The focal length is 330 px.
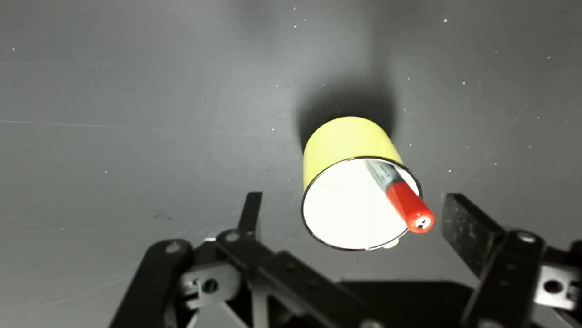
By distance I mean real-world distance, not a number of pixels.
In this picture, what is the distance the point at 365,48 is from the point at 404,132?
0.093m

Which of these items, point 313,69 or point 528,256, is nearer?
point 528,256

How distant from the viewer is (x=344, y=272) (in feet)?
1.440

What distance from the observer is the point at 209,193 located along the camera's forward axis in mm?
365

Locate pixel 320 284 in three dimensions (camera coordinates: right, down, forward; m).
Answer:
(0.007, 0.030, 0.085)

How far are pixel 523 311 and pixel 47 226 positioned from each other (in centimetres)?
46.4

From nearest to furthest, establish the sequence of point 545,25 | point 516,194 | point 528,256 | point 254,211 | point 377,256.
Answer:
1. point 528,256
2. point 254,211
3. point 545,25
4. point 516,194
5. point 377,256

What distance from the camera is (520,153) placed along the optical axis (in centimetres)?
33.9

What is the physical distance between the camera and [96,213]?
381mm

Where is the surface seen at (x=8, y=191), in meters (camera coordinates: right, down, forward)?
(-0.309, 0.028, 0.363)

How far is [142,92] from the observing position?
11.87 inches

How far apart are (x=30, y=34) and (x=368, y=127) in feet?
0.957

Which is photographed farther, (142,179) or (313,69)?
(142,179)

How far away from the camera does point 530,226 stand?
395mm

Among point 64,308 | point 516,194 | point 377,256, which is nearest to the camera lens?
point 516,194

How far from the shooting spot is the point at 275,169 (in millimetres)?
348

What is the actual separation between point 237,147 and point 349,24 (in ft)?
0.503

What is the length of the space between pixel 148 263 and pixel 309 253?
33.6 centimetres

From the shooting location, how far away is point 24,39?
0.908ft

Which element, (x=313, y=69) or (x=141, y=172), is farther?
(x=141, y=172)

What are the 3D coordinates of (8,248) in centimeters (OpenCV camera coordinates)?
(-34.9, 10.2, 41.1)

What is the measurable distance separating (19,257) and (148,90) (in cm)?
30.4

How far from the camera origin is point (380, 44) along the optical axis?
10.99 inches
